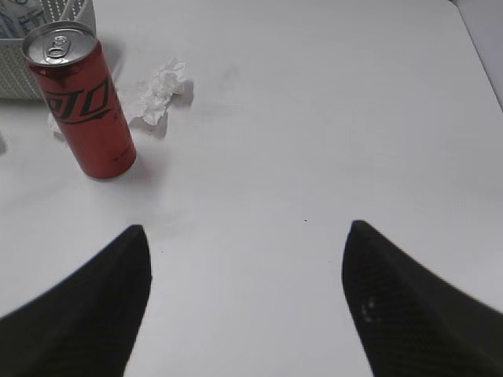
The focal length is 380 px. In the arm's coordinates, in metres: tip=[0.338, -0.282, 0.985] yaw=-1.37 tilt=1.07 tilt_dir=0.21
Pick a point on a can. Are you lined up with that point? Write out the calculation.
Can: pixel (61, 51)
Where the gripper would land if it went straight down: (251, 376)
Offset right in the image ≈ -0.133 m
Offset up in the image ≈ 0.191 m
Image right, in the arm's axes = (cos(yaw), sin(yaw)) = (cos(-1.37), sin(-1.37)) = (0.199, -0.980)
Image up, in the arm's axes = (-sin(yaw), cos(yaw)) = (0.980, 0.199)
Move = offset right × image right + offset up × image up = -0.133 × (0.199, -0.980) + 0.191 × (0.980, 0.199) = (0.161, 0.168) m
Goal = tip + move = (0.338, -0.282) + (0.161, 0.168) = (0.499, -0.114) m
Distance to move = √(0.161² + 0.168²) = 0.233 m
Lined up (within 0.02 m)? 0.233 ≥ 0.02, so no
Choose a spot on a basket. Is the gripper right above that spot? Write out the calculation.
Basket: pixel (18, 86)
Where the gripper would land if it went straight down: (251, 376)
Offset right in the image ≈ -0.241 m
Offset up in the image ≈ 0.278 m
Image right, in the arm's axes = (cos(yaw), sin(yaw)) = (cos(-1.37), sin(-1.37)) = (0.199, -0.980)
Image up, in the arm's axes = (-sin(yaw), cos(yaw)) = (0.980, 0.199)
Move = offset right × image right + offset up × image up = -0.241 × (0.199, -0.980) + 0.278 × (0.980, 0.199) = (0.224, 0.292) m
Goal = tip + move = (0.338, -0.282) + (0.224, 0.292) = (0.562, 0.010) m
Distance to move = √(0.224² + 0.292²) = 0.368 m
Lined up (within 0.02 m)? 0.368 ≥ 0.02, so no
